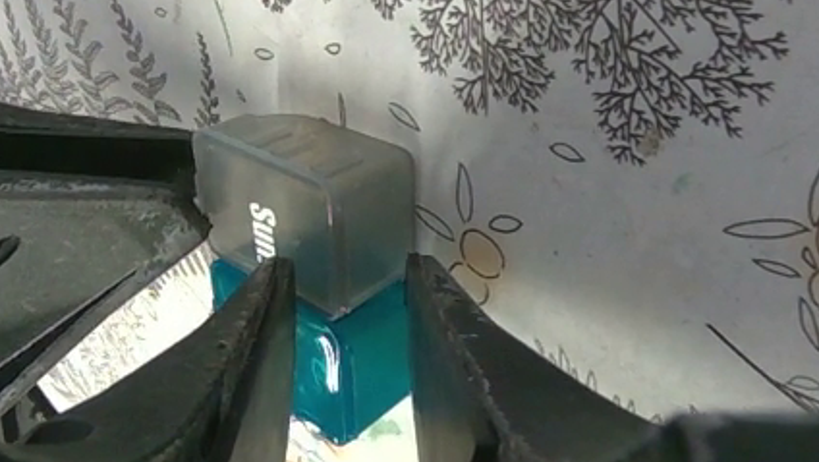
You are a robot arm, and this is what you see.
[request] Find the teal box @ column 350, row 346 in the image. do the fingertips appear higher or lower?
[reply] In the image, the fingertips appear higher than the teal box @ column 350, row 346.
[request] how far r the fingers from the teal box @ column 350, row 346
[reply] My estimate: 1.4 cm.
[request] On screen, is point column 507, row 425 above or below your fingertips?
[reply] In the 2D image, point column 507, row 425 is below the fingertips.
